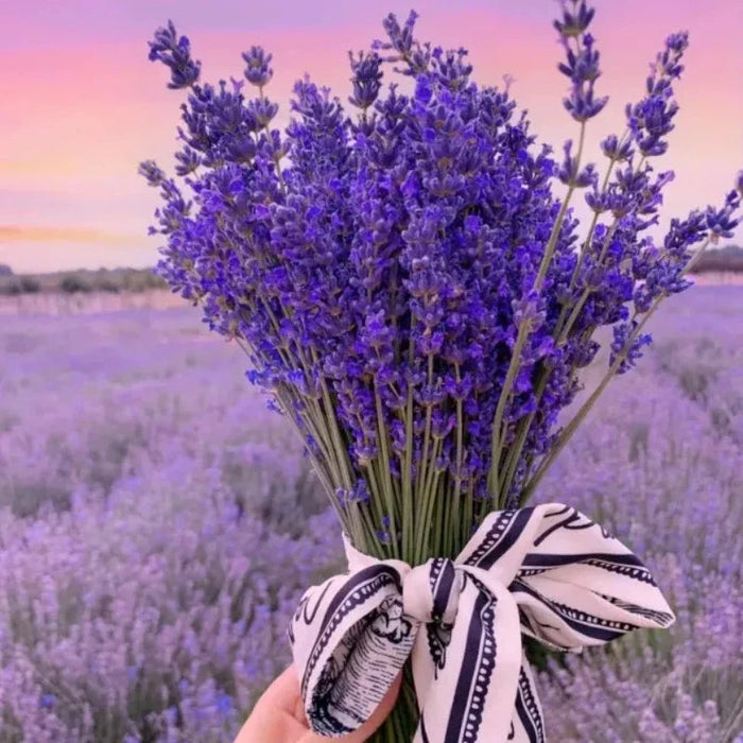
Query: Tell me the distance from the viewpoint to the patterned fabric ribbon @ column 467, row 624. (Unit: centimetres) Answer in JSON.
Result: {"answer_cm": 62.6}
